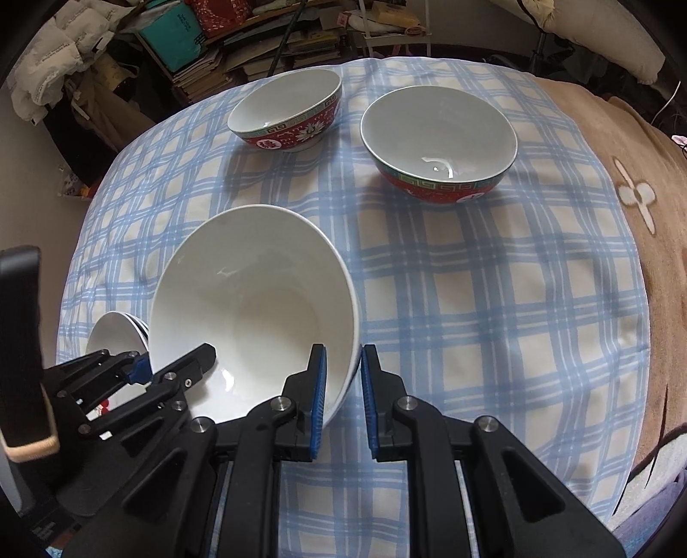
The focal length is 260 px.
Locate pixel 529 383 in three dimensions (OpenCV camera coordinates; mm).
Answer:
(124, 65, 134)

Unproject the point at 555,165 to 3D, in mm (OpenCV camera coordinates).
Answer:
(198, -110, 167)

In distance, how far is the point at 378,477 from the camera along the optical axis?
145 millimetres

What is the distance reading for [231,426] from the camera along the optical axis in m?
0.071

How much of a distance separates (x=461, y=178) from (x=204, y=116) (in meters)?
0.358

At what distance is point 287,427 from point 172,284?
132mm

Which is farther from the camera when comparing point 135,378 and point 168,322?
point 168,322

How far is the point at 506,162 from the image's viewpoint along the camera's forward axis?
13.6cm

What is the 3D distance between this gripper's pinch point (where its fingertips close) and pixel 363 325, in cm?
4.9

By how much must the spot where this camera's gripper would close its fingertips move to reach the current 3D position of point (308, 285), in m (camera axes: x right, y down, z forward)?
(-0.022, -0.036, 0.029)

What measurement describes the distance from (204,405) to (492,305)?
0.649 feet

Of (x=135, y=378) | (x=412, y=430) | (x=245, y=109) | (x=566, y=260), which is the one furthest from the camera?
(x=245, y=109)

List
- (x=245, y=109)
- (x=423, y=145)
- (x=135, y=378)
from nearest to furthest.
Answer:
1. (x=135, y=378)
2. (x=423, y=145)
3. (x=245, y=109)

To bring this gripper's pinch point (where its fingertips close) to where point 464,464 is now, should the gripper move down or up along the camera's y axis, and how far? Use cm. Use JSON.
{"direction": "down", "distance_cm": 2.0}

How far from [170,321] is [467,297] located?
0.200 m

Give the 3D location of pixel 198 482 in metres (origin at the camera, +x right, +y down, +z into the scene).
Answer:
(-0.036, 0.049, 0.045)

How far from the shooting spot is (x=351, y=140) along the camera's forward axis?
0.215m

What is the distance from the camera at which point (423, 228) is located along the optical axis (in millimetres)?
182

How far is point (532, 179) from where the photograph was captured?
0.171 meters

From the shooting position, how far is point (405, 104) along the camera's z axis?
6.77 inches

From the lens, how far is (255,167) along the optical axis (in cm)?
23.5

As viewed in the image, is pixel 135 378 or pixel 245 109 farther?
pixel 245 109

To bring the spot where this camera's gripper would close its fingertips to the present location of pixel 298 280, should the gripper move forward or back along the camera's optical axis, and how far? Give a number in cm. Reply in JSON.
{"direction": "forward", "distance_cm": 3.2}

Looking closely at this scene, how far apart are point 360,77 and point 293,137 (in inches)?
6.27

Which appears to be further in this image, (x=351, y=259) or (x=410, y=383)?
(x=351, y=259)

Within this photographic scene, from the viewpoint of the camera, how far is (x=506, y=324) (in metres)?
0.150
